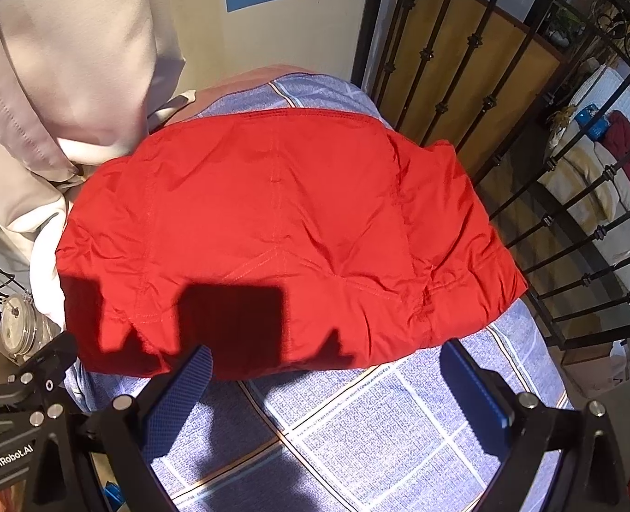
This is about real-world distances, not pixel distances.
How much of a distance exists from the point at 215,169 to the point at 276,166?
0.062 m

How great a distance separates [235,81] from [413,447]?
703 millimetres

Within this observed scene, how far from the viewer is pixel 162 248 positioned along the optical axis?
0.815ft

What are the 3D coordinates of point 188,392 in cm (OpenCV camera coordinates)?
(-4.5, 4.8, 8.5)

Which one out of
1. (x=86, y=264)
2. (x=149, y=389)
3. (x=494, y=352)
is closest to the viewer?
(x=149, y=389)

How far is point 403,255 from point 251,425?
10.73 inches

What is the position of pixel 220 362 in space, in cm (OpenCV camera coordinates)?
(-8.8, 9.8, 24.0)

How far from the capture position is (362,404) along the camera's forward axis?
1.058ft

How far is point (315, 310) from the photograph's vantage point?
0.252m

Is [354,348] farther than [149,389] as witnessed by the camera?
Yes

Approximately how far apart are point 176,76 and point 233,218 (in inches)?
11.70

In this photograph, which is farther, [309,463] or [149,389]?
[309,463]

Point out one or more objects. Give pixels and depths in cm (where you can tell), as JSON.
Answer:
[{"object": "red garment", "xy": [280, 235], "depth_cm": 25.8}, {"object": "black iron railing", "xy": [548, 165]}, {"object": "blue checked cloth", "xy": [364, 446], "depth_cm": 30.2}]

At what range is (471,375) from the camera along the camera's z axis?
0.077m

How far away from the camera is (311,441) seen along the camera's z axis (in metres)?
0.301

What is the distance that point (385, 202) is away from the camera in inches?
11.27

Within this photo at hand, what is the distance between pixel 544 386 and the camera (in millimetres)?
338

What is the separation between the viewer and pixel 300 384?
0.328 m
